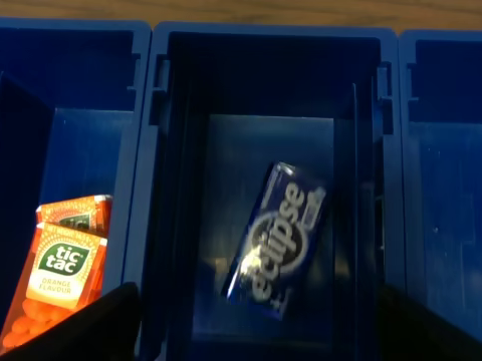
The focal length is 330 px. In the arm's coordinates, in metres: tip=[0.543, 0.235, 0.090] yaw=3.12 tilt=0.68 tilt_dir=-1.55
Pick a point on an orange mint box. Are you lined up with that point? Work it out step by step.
Orange mint box: at (57, 271)
Where the gripper would land, going straight down: (266, 269)
Error right in the picture ≈ -0.096 m
Error up in the picture ≈ -0.002 m
Picture right, in the arm's axes = (cos(yaw), sin(yaw)) = (cos(3.12), sin(3.12)) = (-1.000, 0.022)
Picture up, in the arm's axes = (-sin(yaw), cos(yaw)) = (-0.022, -1.000)
Move = error right · picture right + error up · picture up = -0.096 · (-1.000, 0.022) + (-0.002) · (-0.022, -1.000) = (0.096, 0.000) m
New position = tip + move = (0.543, 0.235) + (0.096, 0.000) = (0.639, 0.235) m
Length of the move = √(0.096² + 0.000²) = 0.096 m
Lined up (within 0.02 m)? 0.096 ≥ 0.02, so no
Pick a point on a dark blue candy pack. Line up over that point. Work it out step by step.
Dark blue candy pack: at (278, 241)
Where the gripper would land, going straight down: (266, 269)
Error right in the picture ≈ 0.006 m
Error up in the picture ≈ 0.014 m
Picture right, in the arm's axes = (cos(yaw), sin(yaw)) = (cos(3.12), sin(3.12)) = (-1.000, 0.022)
Picture up, in the arm's axes = (-sin(yaw), cos(yaw)) = (-0.022, -1.000)
Move = error right · picture right + error up · picture up = 0.006 · (-1.000, 0.022) + 0.014 · (-0.022, -1.000) = (-0.006, -0.014) m
New position = tip + move = (0.543, 0.235) + (-0.006, -0.014) = (0.537, 0.221) m
Length of the move = √((-0.006)² + (-0.014)²) = 0.015 m
Lined up to begin with (within 0.02 m)? 0.015 < 0.02, so yes
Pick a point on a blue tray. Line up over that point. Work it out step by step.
Blue tray: at (268, 35)
Where the gripper would land, going straight down: (266, 269)
Error right in the picture ≈ 0.000 m
Error up in the picture ≈ 0.095 m
Picture right, in the arm's axes = (cos(yaw), sin(yaw)) = (cos(3.12), sin(3.12)) = (-1.000, 0.022)
Picture up, in the arm's axes = (-sin(yaw), cos(yaw)) = (-0.022, -1.000)
Move = error right · picture right + error up · picture up = 0.000 · (-1.000, 0.022) + 0.095 · (-0.022, -1.000) = (-0.002, -0.095) m
New position = tip + move = (0.543, 0.235) + (-0.002, -0.095) = (0.541, 0.140) m
Length of the move = √((-0.002)² + (-0.095)²) = 0.095 m
Lined up to begin with (within 0.02 m)? 0.095 ≥ 0.02, so no
